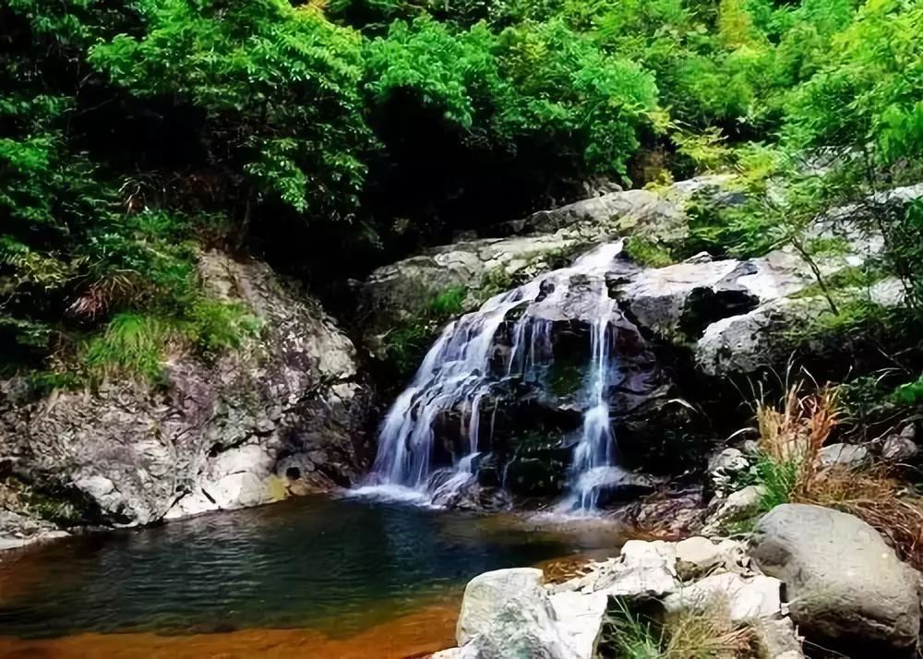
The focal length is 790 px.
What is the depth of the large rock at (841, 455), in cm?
533.2
